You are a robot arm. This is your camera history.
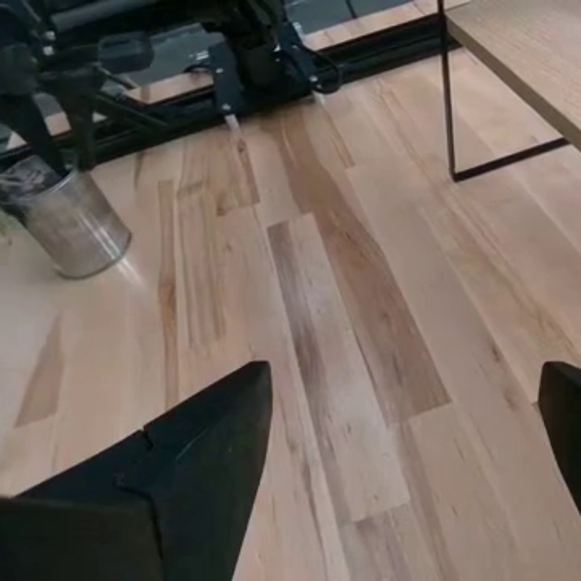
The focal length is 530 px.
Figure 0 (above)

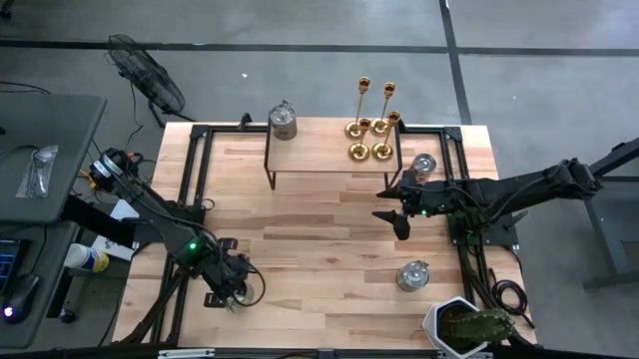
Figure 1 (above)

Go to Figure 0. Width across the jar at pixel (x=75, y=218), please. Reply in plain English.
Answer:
7.1 cm or so.
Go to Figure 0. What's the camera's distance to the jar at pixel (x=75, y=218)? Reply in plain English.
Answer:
The jar at pixel (x=75, y=218) sits about 47.6 cm away.
